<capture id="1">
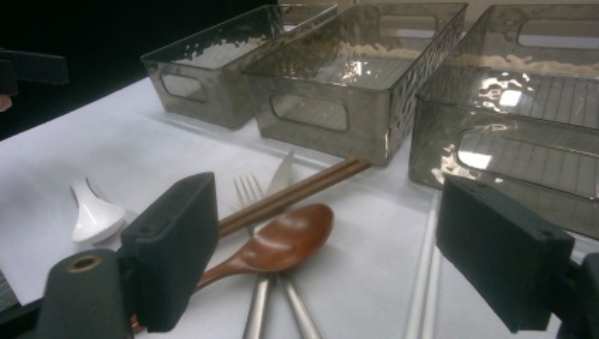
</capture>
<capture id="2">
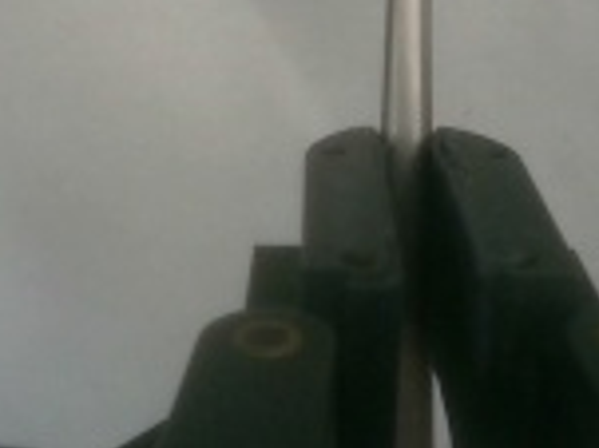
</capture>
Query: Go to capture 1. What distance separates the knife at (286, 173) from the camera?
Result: By my estimate, the knife at (286, 173) is 26.9 cm from the camera.
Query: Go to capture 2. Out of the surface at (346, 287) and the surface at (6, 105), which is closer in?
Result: Looking at the surface at (346, 287) and the surface at (6, 105), what sits nearer the lens is the surface at (346, 287).
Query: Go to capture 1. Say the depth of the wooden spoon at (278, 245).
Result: The range from the camera to the wooden spoon at (278, 245) is 19.4 cm.
